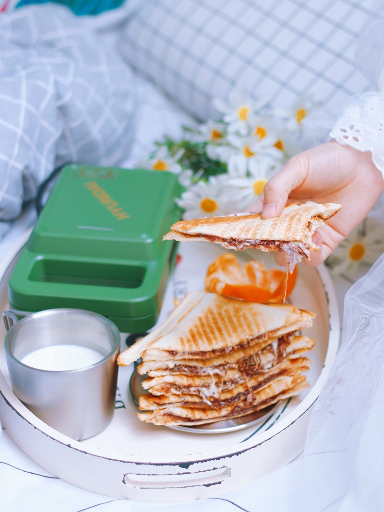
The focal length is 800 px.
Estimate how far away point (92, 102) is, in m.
0.793
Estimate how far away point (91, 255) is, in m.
0.637
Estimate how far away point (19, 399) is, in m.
0.537
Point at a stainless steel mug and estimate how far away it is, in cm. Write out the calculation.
Pixel: (65, 386)
Edges: (37, 313), (96, 434)
Size in pixels = sqrt((96 - 37)^2 + (434 - 313)^2) = 135 px
True size ≈ 9.0 cm
Distance = focal length * true size / size in pixels = 800 * 9.0 / 135 = 53.3 cm
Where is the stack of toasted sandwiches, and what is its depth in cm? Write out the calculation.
Pixel: (221, 360)
Edges: (142, 383), (310, 338)
Size in pixels = sqrt((310 - 142)^2 + (383 - 338)^2) = 174 px
True size ≈ 12.1 cm
Distance = focal length * true size / size in pixels = 800 * 12.1 / 174 = 55.6 cm
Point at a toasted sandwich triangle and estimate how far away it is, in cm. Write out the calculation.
Pixel: (215, 326)
Edges: (121, 354), (311, 314)
Size in pixels = sqrt((311 - 121)^2 + (354 - 314)^2) = 194 px
True size ≈ 13.8 cm
Distance = focal length * true size / size in pixels = 800 * 13.8 / 194 = 56.9 cm
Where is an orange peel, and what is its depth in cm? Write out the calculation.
Pixel: (248, 280)
Edges: (207, 273), (293, 287)
Size in pixels = sqrt((293 - 207)^2 + (287 - 273)^2) = 87 px
True size ≈ 7.1 cm
Distance = focal length * true size / size in pixels = 800 * 7.1 / 87 = 65.3 cm
